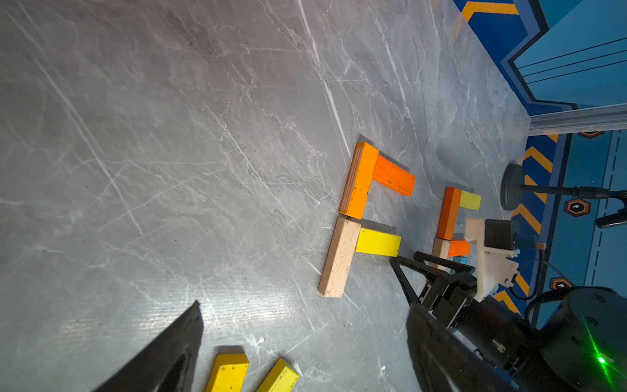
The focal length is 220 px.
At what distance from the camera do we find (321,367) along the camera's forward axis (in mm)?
285

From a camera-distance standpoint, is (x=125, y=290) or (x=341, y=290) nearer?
(x=125, y=290)

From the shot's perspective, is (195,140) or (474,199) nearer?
(195,140)

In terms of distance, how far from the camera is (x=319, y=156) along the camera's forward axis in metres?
0.250

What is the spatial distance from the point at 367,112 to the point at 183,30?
20.8 cm

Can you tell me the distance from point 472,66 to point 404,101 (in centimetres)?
21.8

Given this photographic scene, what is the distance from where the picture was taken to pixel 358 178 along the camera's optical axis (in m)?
0.266

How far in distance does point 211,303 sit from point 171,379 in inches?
5.51

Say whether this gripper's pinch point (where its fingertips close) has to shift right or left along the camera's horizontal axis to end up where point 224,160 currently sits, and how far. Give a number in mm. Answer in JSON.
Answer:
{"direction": "left", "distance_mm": 74}

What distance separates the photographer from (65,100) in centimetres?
14.1

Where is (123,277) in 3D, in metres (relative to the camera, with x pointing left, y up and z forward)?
(0.139, -0.060, 0.166)

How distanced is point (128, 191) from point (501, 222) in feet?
1.203

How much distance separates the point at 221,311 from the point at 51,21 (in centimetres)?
23.0

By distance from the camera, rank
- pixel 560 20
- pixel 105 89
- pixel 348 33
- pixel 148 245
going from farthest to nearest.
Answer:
pixel 560 20 → pixel 348 33 → pixel 148 245 → pixel 105 89

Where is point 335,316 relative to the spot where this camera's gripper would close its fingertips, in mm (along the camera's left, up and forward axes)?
(-38, -101, 192)

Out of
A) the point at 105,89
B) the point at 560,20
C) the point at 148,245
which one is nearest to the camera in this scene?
the point at 105,89

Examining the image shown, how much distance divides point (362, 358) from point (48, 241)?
1.220 feet

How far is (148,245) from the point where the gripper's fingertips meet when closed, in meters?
0.147

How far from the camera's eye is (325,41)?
9.39 inches

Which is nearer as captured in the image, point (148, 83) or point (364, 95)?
point (148, 83)

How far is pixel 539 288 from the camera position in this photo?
59.0 cm

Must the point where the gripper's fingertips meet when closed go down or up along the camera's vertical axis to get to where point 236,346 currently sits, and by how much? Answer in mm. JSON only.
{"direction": "down", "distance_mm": 94}

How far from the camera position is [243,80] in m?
0.198

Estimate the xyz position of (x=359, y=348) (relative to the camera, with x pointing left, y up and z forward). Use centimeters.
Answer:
(-7.8, -21.3, 32.0)

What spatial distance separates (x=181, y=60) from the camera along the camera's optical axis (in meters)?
0.172

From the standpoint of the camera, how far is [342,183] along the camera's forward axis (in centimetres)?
27.2

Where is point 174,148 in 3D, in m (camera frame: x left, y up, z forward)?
(0.105, 0.033, 0.176)
